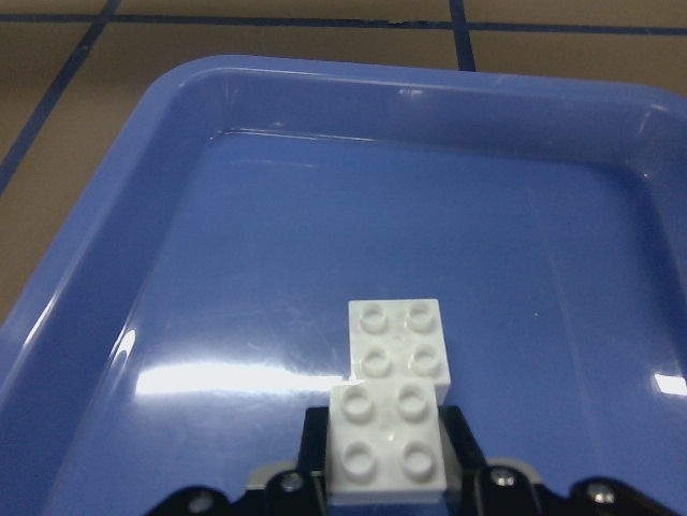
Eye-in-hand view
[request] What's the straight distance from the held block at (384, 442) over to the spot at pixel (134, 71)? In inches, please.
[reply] About 10.5 inches
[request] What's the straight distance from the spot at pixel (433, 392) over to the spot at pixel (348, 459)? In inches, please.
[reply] About 1.2 inches
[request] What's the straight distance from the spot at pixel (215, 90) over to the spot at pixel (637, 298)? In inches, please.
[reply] About 8.4 inches
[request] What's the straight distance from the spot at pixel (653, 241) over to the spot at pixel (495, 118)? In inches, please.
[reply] About 3.5 inches
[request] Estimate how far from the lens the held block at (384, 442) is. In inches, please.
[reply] About 5.6 inches
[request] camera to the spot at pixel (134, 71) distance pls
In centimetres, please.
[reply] About 29.9 centimetres
